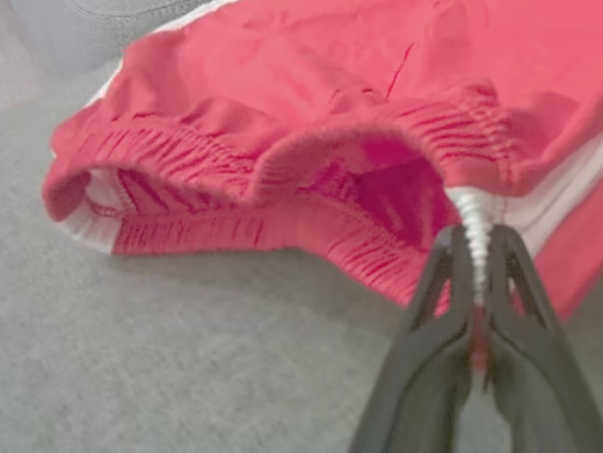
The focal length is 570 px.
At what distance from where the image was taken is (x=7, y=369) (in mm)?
204

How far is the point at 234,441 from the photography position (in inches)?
6.46

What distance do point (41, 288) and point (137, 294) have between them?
3.7cm

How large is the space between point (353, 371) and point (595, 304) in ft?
0.25

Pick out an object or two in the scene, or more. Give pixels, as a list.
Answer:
- garment [384, 69]

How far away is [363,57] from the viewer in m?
0.26

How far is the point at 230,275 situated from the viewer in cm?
20.4

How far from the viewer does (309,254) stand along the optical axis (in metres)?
0.20

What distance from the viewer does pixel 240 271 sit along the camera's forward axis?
0.672ft

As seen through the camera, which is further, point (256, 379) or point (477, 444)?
point (256, 379)

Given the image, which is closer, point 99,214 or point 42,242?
point 99,214

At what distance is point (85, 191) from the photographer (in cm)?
21.6

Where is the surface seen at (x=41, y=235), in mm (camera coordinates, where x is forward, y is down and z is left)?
(246, 3, 93)

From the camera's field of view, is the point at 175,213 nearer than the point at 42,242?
Yes

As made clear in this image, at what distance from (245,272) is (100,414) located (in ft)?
0.18

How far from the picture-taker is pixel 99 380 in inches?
7.49

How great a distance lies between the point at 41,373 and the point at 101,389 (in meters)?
0.02

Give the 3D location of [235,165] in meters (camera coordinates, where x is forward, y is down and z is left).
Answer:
(0.174, -0.018, 0.018)
